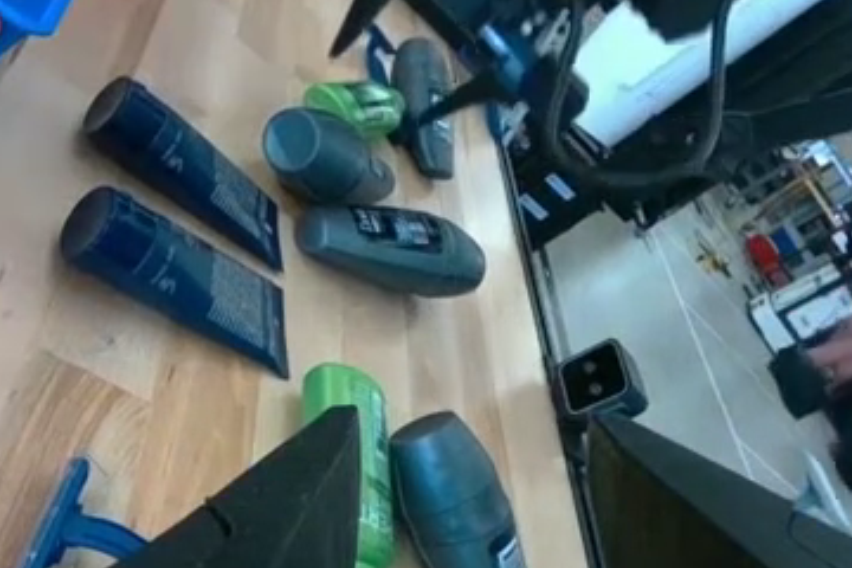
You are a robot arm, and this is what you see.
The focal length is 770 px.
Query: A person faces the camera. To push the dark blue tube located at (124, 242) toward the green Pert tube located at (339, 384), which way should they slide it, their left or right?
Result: left
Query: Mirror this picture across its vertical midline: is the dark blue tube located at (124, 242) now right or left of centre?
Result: right
